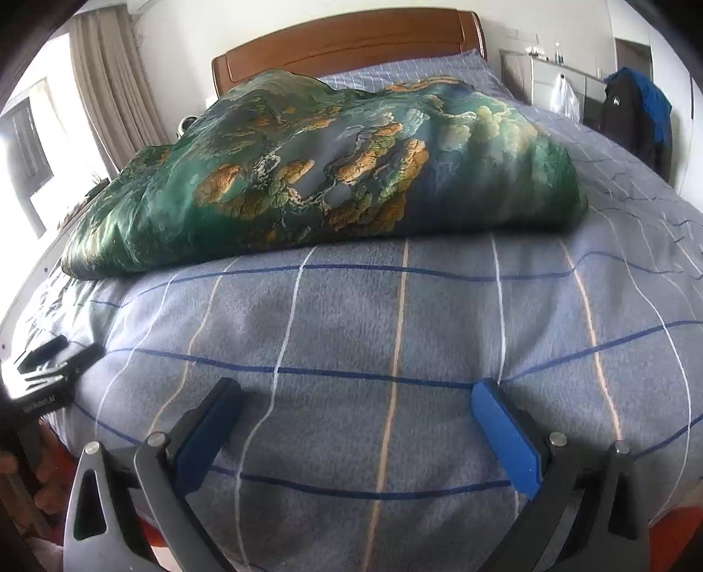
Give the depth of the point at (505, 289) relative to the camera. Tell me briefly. Depth: 124 mm.
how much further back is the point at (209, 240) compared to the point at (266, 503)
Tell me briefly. The gap is 77 mm.
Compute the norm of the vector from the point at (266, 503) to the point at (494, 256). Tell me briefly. My estimate is 164 mm.
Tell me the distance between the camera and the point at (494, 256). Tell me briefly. The depth is 138 mm.
